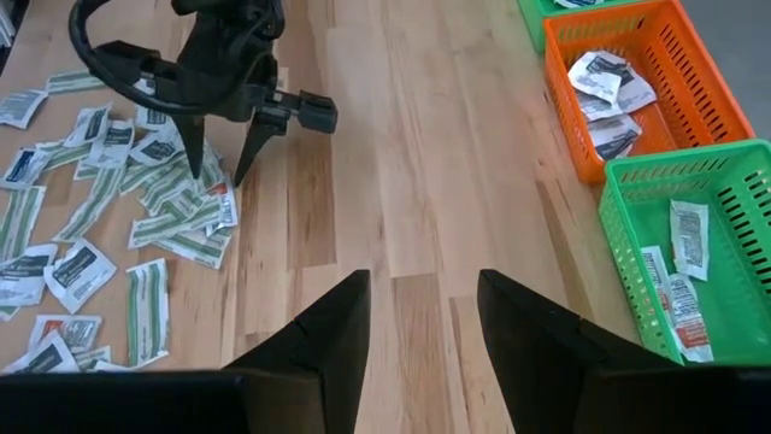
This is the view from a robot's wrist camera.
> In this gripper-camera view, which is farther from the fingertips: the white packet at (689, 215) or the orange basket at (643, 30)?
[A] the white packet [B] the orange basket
[B] the orange basket
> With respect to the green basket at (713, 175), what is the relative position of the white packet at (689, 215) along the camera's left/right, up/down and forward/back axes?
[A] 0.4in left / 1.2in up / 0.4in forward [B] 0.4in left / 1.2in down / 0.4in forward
[B] 0.4in left / 1.2in down / 0.4in forward
